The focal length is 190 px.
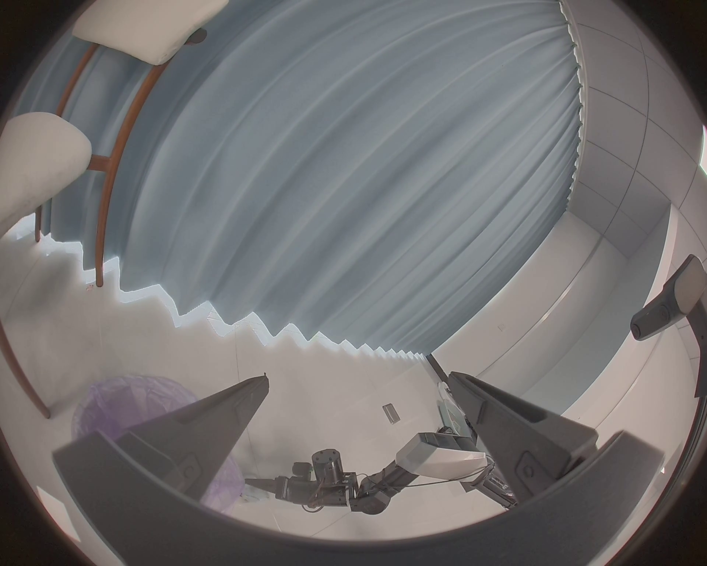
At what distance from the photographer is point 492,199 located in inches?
31.64

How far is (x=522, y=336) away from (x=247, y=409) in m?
2.630

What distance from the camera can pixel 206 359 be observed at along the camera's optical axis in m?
0.479

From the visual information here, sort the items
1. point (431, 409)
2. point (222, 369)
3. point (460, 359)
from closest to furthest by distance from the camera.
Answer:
point (222, 369)
point (431, 409)
point (460, 359)

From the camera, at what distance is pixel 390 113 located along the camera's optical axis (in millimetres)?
390

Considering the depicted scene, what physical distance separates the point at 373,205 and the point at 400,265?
0.345 metres

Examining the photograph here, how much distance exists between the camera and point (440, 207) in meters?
0.699

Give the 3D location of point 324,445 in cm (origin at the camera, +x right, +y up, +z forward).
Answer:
(-10.5, -57.9, 54.5)

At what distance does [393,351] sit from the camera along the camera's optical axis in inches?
65.04

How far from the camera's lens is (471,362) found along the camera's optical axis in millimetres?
1966

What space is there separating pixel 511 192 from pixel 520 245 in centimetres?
83.9

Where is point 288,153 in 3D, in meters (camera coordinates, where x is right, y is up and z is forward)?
(-0.167, 0.334, 0.416)

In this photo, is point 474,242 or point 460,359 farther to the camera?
point 460,359

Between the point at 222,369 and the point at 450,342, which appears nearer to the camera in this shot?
the point at 222,369

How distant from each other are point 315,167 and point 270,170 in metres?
0.117

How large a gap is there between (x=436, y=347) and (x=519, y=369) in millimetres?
1039

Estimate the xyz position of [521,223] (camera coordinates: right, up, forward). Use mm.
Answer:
(1278, 458, 1115)

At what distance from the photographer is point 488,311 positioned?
2020 mm

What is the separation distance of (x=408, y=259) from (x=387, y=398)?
2.765ft

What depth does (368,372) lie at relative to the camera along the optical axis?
3.686 feet

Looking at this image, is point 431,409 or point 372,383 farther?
point 431,409

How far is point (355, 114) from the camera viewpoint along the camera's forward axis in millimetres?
404

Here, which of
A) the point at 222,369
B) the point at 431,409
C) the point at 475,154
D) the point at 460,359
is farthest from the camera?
the point at 460,359
